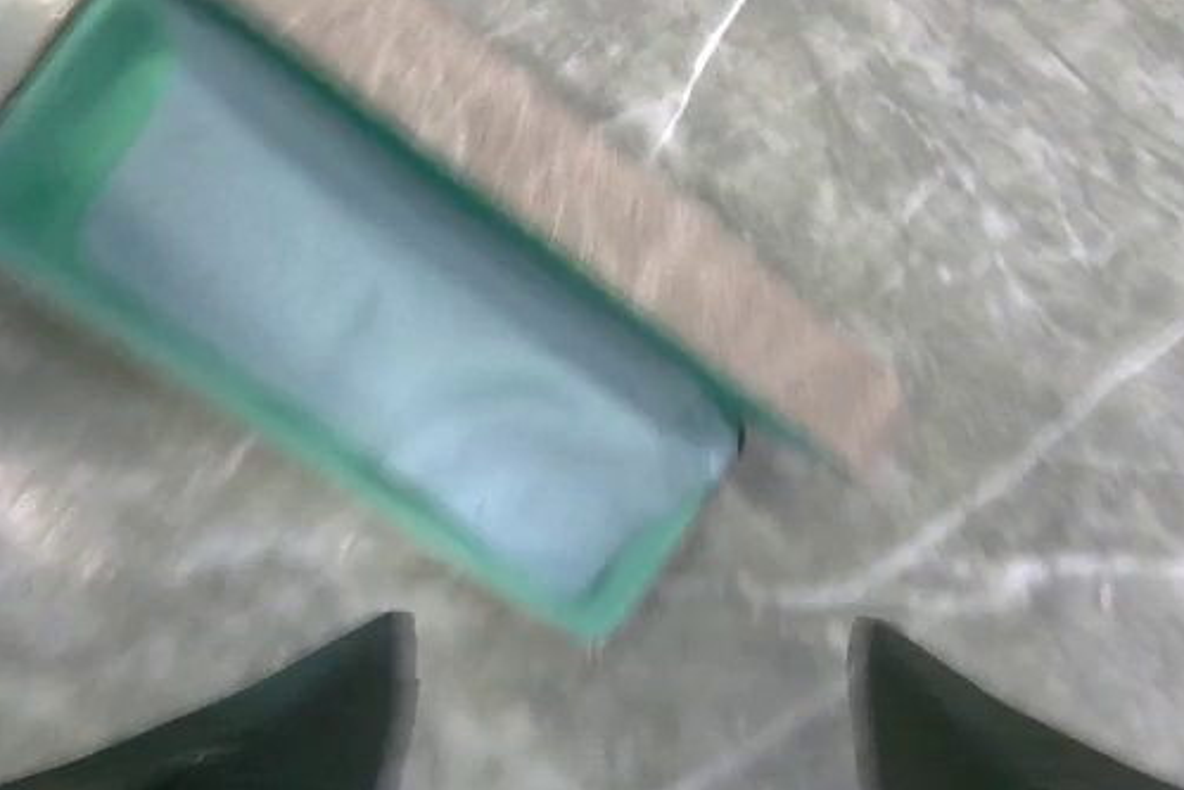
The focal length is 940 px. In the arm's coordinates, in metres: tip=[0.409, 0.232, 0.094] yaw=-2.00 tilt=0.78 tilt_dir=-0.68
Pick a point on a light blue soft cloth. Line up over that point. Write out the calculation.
Light blue soft cloth: at (250, 219)
Spot straight below the gripper: (566, 561)
Gap right in the picture ~ -0.067 m
Gap up in the picture ~ 0.076 m
Picture right, in the arm's axes = (cos(yaw), sin(yaw)) = (cos(-2.00), sin(-2.00)) = (-0.416, -0.909)
Picture up, in the arm's axes = (-sin(yaw), cos(yaw)) = (0.909, -0.416)
Move = gap right * picture right + gap up * picture up = -0.067 * (-0.416, -0.909) + 0.076 * (0.909, -0.416) = (0.097, 0.029) m
Goal = tip + move = (0.409, 0.232) + (0.097, 0.029) = (0.506, 0.261) m
Distance to move = sqrt(0.097**2 + 0.029**2) = 0.101 m
Lined up before the move (within 0.02 m)? 0.101 >= 0.02, so no
